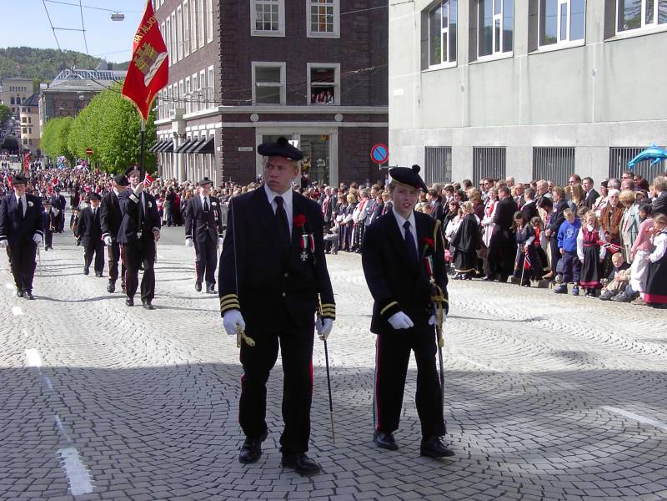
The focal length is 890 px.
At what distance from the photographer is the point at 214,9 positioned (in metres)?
47.8

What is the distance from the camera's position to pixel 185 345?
10484 mm

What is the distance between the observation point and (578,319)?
12352mm

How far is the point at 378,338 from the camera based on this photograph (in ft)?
20.2

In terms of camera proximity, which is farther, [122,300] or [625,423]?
[122,300]

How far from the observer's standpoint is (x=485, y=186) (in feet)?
64.7

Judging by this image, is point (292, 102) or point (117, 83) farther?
point (117, 83)

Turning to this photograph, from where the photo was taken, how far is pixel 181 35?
2335 inches

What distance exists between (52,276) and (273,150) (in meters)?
16.1

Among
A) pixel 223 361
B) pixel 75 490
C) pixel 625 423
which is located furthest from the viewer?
pixel 223 361

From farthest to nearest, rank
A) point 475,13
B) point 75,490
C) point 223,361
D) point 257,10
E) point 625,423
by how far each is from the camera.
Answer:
1. point 257,10
2. point 475,13
3. point 223,361
4. point 625,423
5. point 75,490

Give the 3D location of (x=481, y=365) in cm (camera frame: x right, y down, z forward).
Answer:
(151, 117, 911)

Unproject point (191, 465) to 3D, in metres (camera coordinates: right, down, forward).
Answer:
(-0.94, 1.42, 5.89)

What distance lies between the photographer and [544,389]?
8.05 metres

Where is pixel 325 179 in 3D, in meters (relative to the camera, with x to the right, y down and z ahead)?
(-0.43, -3.86, 48.88)

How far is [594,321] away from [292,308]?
7676mm

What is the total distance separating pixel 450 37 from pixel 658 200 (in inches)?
626

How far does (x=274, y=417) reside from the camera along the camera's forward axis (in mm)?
6965

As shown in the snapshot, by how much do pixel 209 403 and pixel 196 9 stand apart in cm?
4918

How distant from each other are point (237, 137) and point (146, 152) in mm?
25579

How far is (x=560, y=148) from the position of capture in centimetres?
2264

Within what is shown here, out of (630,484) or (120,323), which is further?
(120,323)

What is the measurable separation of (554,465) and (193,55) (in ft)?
169
